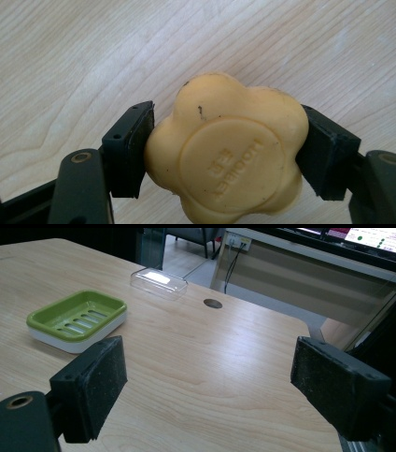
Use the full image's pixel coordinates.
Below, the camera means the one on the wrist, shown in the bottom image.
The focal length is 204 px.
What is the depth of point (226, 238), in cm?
137.4
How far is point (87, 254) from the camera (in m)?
0.612
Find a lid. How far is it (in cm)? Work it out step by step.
Location: (159, 283)
Endpoints: (132, 273), (184, 292)
Size in the image = sqrt((184 - 132)^2 + (292 - 273)^2) = 55 px
True size ≈ 13.4 cm
Distance from the camera = focal length * true size / size in the image = 204 * 13.4 / 55 = 49.7 cm
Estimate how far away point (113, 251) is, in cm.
145.9
